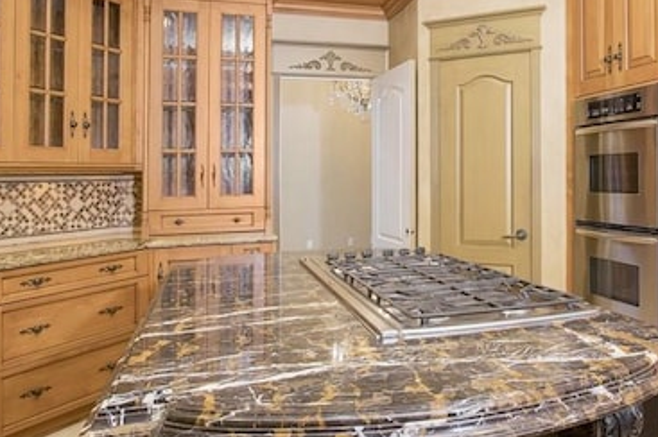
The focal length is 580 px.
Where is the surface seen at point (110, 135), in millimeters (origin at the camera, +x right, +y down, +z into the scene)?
(-1242, -491, 3480)

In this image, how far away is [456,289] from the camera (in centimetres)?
165

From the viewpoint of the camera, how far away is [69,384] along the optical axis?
3083 millimetres

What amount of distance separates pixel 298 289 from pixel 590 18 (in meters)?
2.22

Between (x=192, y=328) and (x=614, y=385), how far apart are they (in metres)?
0.92

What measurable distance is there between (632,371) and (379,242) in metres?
3.15

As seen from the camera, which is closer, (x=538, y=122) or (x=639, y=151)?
(x=639, y=151)

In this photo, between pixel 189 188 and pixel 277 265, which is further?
pixel 189 188

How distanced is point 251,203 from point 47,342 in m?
1.37

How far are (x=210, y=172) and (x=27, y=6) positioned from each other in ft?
4.33

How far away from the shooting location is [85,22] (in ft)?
10.7

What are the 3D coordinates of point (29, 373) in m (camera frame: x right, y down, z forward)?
(-1.35, 0.69, 2.92)

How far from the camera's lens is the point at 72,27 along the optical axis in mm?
3196

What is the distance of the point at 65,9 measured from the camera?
3.16 metres

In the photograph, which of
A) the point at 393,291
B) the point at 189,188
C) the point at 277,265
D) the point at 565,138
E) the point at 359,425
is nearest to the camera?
the point at 359,425

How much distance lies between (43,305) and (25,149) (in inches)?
30.3

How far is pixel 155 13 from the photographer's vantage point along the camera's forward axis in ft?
11.8

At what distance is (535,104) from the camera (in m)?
3.21

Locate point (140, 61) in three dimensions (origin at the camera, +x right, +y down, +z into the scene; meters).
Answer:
(-1.11, -0.95, 3.56)

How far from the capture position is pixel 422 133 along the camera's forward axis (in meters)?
3.68

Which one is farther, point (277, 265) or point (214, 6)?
point (214, 6)

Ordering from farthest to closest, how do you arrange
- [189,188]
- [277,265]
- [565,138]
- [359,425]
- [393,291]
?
[189,188] > [565,138] > [277,265] > [393,291] > [359,425]

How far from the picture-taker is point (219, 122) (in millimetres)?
3739
